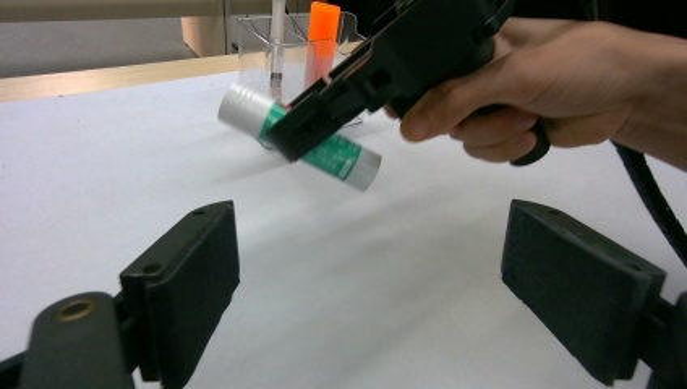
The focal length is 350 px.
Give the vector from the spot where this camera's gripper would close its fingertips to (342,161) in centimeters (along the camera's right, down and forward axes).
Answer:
(-1.0, -2.7, 8.6)

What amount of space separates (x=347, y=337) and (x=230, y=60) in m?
0.449

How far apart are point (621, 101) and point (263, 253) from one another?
22.5cm

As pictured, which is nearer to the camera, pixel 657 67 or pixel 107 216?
pixel 657 67

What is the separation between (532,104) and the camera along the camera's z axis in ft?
0.545

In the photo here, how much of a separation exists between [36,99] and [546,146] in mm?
437

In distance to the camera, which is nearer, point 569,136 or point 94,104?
point 569,136

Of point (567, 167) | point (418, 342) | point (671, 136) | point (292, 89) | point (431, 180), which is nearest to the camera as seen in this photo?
point (671, 136)

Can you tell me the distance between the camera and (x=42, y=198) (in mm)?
251

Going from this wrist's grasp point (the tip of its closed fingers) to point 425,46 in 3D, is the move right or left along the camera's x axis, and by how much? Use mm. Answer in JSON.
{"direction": "right", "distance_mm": 24}

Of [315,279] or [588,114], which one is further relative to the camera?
[315,279]

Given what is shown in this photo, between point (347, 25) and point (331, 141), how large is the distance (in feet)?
0.725

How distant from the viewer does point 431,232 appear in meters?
0.292

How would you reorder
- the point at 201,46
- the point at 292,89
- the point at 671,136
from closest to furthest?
the point at 671,136 < the point at 292,89 < the point at 201,46

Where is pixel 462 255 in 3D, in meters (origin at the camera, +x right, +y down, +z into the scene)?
(0.095, 0.048, 0.278)

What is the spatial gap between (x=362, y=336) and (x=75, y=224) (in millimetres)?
208

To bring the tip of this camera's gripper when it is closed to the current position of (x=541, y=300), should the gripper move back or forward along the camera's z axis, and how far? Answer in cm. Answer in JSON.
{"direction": "back", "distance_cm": 2.5}

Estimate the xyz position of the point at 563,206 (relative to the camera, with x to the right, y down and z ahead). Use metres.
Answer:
(0.220, 0.012, 0.350)

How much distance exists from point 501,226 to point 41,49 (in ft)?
7.710

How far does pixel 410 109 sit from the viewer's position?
17.7cm

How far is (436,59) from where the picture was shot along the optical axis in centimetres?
14.7

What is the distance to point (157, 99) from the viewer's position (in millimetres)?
370

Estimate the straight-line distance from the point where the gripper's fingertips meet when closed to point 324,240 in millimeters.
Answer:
157

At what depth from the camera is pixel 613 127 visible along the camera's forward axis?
0.579 feet

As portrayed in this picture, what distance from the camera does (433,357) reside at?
213 millimetres

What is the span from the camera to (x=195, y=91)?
15.60 inches

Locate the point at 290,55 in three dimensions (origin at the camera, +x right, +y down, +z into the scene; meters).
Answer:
(-0.042, -0.112, 0.284)
